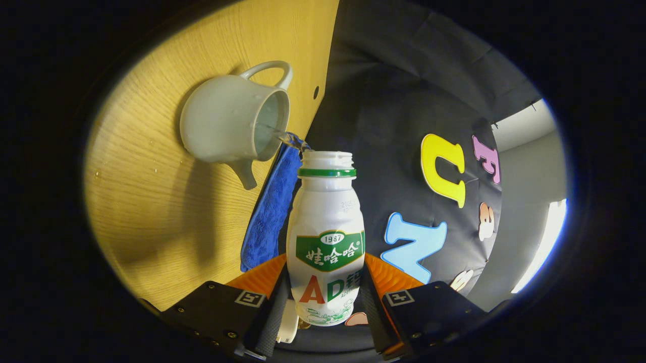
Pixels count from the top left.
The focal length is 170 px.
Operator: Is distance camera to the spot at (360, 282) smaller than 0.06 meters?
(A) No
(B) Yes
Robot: (A)
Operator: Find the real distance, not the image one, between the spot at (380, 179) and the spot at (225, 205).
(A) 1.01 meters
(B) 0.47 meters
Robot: (B)
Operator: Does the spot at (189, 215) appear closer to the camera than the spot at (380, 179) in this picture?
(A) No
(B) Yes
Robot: (B)
